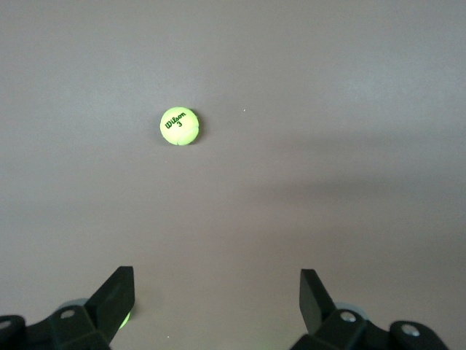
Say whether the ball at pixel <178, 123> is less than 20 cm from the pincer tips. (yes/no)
no
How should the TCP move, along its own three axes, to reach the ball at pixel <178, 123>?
left: 8.7 cm, up: 12.7 cm, forward: 33.1 cm
